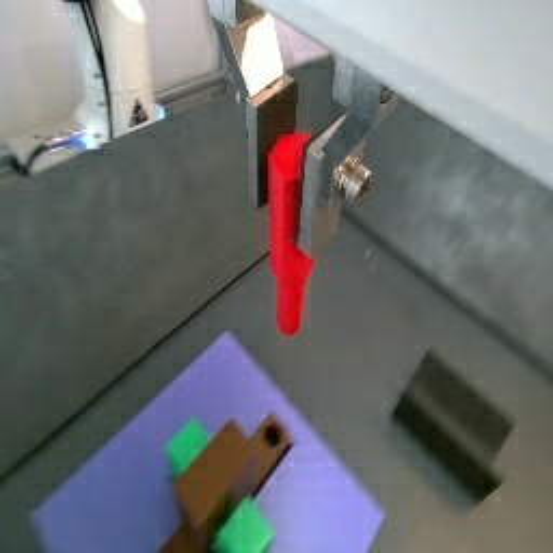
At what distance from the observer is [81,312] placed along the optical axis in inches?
15.99

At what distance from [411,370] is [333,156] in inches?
17.52

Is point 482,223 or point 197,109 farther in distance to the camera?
point 482,223

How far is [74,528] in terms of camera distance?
292 mm

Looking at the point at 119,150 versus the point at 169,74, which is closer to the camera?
the point at 119,150

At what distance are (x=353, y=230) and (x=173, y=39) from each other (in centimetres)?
57.4

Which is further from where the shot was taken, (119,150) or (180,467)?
(119,150)

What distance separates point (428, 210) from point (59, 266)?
582 mm

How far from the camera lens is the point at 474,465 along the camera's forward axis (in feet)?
1.248

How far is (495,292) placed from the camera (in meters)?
0.550

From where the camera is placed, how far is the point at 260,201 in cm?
15.4

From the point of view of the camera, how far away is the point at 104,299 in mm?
422

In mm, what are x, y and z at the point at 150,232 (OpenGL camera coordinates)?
(-163, 48, -458)

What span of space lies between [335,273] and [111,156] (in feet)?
1.210

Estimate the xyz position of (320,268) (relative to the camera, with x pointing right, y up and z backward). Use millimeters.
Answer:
(88, 13, -585)

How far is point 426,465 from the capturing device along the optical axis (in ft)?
1.363

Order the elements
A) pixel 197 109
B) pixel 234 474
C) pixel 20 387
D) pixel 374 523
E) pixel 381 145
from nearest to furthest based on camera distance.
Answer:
pixel 234 474 < pixel 374 523 < pixel 20 387 < pixel 197 109 < pixel 381 145

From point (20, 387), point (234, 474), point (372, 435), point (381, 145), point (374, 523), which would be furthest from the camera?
point (381, 145)

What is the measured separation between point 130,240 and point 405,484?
411 mm

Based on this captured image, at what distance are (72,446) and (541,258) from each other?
2.266 ft

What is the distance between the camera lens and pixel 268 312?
0.521 metres

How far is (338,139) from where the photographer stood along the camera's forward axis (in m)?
0.108

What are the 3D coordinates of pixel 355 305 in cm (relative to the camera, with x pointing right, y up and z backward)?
(13.8, -3.3, -54.8)
